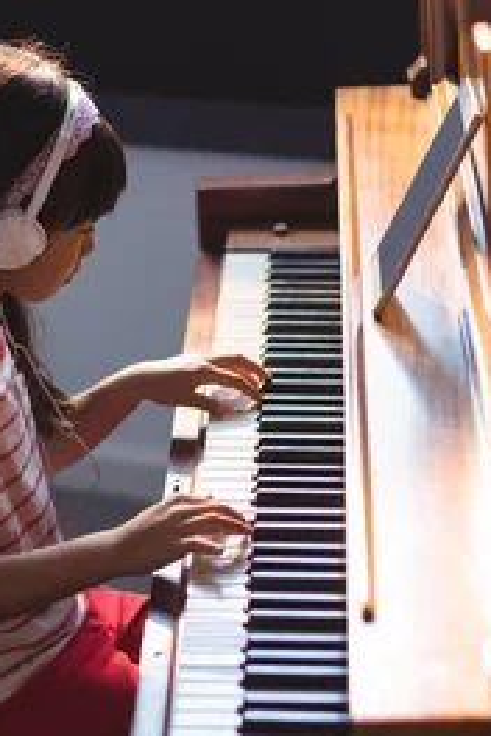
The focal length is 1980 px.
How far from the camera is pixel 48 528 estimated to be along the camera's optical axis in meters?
1.88

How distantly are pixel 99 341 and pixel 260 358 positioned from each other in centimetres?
122

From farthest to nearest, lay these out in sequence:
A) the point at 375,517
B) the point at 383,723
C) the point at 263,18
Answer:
the point at 263,18, the point at 375,517, the point at 383,723

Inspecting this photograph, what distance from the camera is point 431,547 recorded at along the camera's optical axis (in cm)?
142

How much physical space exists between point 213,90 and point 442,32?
31.8 inches

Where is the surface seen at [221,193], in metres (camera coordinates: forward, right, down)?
(2.27, -0.03, -0.20)

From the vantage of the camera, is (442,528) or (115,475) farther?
(115,475)

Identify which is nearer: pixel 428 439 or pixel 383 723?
pixel 383 723

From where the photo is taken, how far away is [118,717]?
1779 mm

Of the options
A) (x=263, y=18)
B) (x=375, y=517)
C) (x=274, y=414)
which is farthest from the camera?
(x=263, y=18)

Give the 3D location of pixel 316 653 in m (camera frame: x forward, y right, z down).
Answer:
(1.53, 0.05, 0.22)

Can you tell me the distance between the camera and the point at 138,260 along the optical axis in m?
3.11

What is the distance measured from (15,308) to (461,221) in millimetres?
446

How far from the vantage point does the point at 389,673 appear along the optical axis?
4.22 feet

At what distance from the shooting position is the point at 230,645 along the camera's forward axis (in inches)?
61.5

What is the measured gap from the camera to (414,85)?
2.23 m

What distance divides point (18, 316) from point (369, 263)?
1.17 ft

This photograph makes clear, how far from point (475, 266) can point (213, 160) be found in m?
1.29

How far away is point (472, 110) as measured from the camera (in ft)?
5.53

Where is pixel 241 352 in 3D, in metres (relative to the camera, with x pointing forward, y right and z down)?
(2.00, 0.00, -0.02)

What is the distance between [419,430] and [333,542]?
0.49 feet

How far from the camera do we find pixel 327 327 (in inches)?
80.3

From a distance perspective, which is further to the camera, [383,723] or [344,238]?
[344,238]
